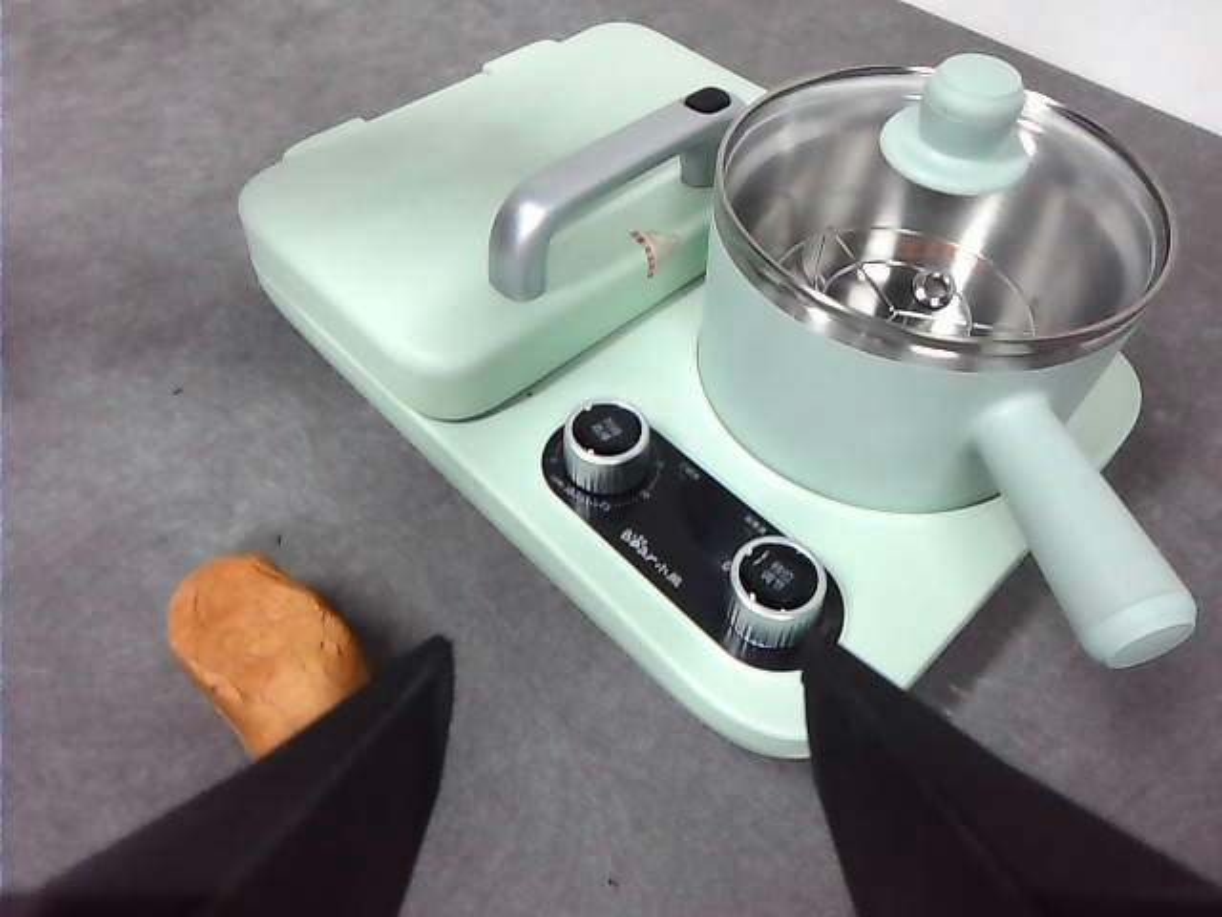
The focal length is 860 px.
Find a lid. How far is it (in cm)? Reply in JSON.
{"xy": [944, 218], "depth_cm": 33.4}
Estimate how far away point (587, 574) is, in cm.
31.1
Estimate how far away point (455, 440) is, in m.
0.346
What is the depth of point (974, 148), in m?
0.280
